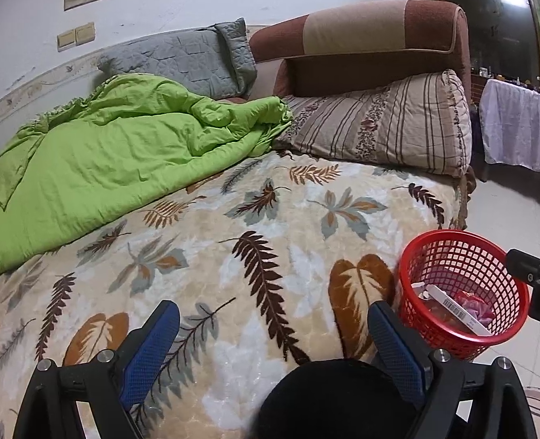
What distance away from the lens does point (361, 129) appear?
622 mm

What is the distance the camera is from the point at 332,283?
0.294 meters

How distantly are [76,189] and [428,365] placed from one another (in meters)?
0.769

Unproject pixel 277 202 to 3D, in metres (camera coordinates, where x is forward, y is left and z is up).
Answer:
(0.476, -0.015, 0.032)

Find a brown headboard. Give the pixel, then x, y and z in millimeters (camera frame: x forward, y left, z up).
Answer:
(357, 32), at (618, -283, 626)

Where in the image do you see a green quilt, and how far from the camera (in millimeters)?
[114,158], 615 millimeters

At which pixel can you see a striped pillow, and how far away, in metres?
[389, 122], 0.568 metres

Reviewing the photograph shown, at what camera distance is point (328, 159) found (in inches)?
26.84

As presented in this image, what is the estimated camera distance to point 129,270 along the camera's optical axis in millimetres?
370

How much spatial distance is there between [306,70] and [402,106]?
0.505 meters

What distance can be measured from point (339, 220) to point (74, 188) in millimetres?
678

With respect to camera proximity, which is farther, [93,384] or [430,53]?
[430,53]

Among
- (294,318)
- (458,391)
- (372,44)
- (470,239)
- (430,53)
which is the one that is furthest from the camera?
(372,44)

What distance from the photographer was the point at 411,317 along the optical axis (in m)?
0.244

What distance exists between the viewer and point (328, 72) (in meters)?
0.824

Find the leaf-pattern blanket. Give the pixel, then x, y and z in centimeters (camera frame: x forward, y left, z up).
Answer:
[235,247], at (38.2, 5.4, -4.4)

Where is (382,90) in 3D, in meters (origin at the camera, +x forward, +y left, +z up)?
(0.669, -0.358, 0.422)

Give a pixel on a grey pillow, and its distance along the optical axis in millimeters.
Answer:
(187, 61), 821 millimeters

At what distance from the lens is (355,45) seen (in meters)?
0.649

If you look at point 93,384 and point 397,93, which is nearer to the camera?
point 93,384

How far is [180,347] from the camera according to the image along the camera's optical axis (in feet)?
0.763

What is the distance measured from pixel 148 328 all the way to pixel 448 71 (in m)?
0.807
